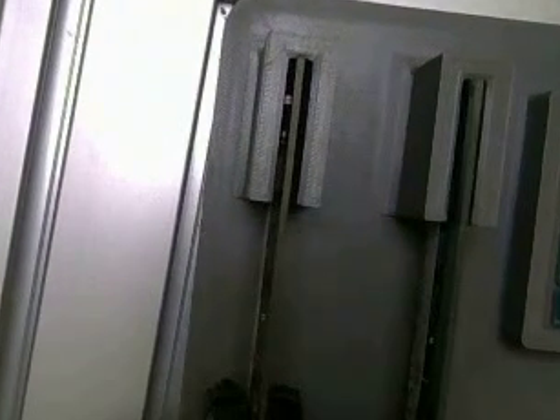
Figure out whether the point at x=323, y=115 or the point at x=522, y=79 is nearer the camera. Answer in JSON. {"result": "point at x=323, y=115"}
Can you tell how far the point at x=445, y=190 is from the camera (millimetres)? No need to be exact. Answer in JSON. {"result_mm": 154}
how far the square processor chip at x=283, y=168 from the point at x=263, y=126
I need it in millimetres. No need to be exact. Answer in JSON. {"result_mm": null}
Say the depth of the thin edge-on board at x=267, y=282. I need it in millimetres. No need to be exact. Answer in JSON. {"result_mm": 169}
